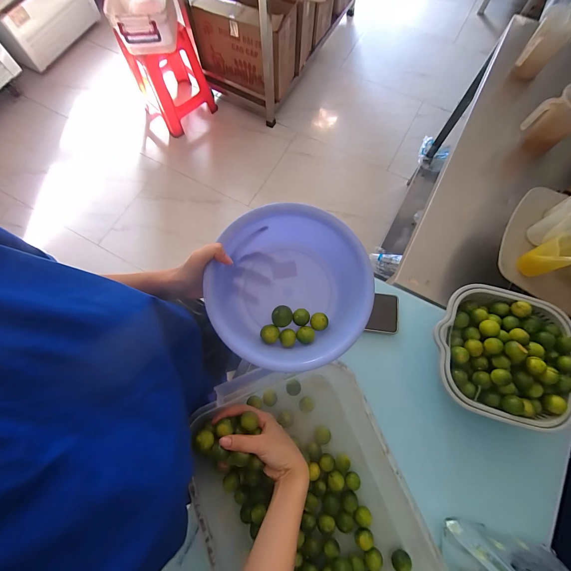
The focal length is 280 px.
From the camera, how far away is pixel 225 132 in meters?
1.541

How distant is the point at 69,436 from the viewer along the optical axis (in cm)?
19.8

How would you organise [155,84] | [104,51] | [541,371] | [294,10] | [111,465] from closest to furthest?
1. [111,465]
2. [541,371]
3. [294,10]
4. [155,84]
5. [104,51]

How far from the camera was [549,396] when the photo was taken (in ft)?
1.398

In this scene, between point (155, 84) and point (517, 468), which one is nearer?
point (517, 468)

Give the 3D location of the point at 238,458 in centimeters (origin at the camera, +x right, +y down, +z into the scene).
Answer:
(-6.5, 24.0, 38.9)

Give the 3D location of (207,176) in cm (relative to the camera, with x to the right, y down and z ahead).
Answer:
(-43.0, -60.0, 154.9)

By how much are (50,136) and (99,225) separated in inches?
27.01

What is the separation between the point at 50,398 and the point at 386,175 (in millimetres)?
1622

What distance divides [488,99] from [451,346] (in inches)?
31.39

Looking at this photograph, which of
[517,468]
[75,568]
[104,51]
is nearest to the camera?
[75,568]

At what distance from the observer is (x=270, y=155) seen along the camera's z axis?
155.9cm

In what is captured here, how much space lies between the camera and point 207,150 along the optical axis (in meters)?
1.576

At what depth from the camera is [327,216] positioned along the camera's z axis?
38.9 centimetres

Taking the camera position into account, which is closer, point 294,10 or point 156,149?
point 294,10

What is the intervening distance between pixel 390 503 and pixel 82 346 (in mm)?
512

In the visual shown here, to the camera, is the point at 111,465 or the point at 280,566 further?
the point at 280,566

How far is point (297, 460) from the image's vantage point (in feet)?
1.261

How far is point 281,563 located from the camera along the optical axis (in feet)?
1.023

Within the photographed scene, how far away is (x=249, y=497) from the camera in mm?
444

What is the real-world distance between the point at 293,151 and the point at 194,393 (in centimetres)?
145.1

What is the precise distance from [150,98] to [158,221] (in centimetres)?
67.8

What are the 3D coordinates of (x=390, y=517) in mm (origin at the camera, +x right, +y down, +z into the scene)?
(169, 375, 454)
